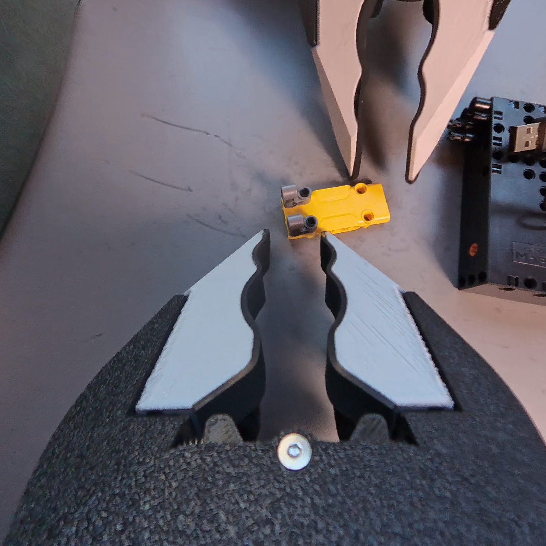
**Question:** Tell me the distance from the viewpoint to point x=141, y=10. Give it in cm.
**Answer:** About 19.3 centimeters

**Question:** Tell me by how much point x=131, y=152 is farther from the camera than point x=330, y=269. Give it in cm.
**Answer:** About 7.0 centimeters

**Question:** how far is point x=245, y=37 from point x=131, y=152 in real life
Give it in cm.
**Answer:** About 10.6 centimeters

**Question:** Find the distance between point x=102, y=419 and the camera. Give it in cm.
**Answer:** About 6.5 centimeters

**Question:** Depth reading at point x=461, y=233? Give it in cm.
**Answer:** About 15.5 centimeters

